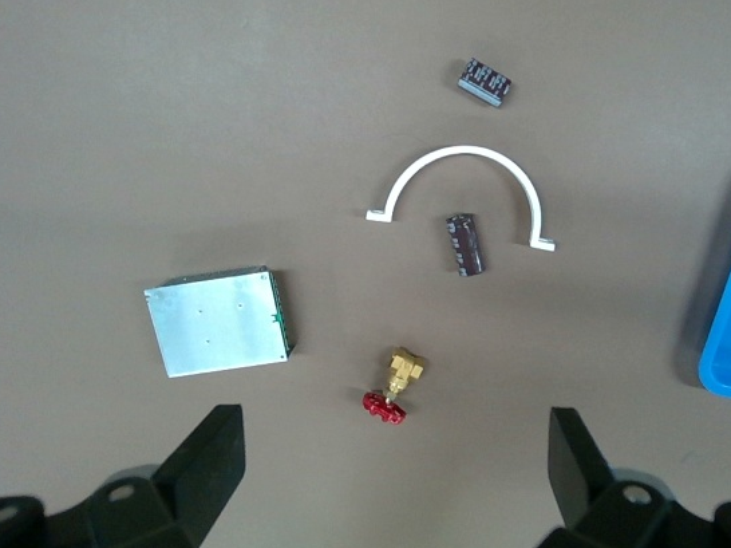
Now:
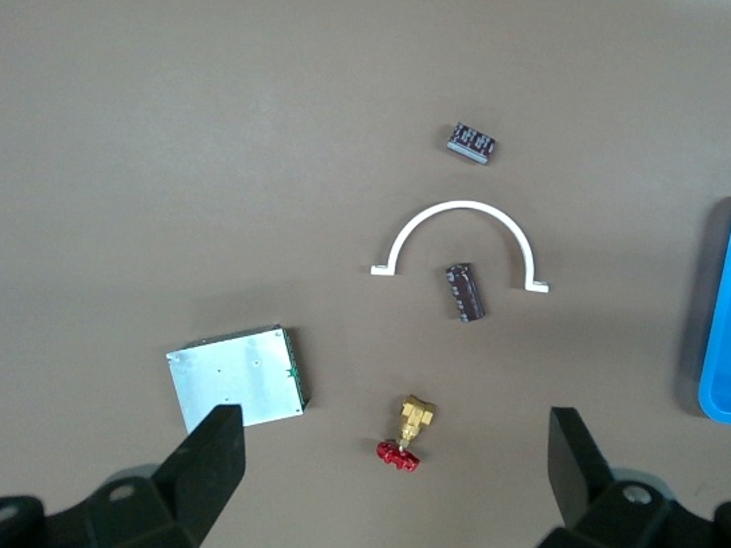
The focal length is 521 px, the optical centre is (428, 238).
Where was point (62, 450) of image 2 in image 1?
[35, 381]
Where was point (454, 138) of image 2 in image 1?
[466, 76]
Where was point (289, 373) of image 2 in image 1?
[275, 318]
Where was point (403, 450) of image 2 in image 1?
[390, 403]
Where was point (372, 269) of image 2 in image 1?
[368, 214]
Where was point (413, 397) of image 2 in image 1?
[403, 349]
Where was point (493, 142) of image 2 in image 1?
[509, 83]
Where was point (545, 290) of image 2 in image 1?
[551, 248]
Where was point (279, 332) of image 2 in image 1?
[265, 275]
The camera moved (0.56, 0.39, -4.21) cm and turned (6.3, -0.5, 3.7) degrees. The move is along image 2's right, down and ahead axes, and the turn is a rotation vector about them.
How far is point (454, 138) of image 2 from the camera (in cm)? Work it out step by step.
Same point in image 1: (466, 76)
Lens distortion: small
Without the rotation = (466, 76) rotated by (-6.3, 0.5, -3.7) degrees = (461, 135)
Disparity in x = 461 - 454 = 7 px, too small to triangulate
Estimated depth ~ 56.2 cm
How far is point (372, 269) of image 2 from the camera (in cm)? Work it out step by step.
Same point in image 1: (368, 214)
Lens distortion: small
Without the rotation = (368, 214) rotated by (-6.3, 0.5, -3.7) degrees = (373, 275)
Disparity in y = 275 - 269 = 6 px, too small to triangulate
Estimated depth ~ 57.0 cm
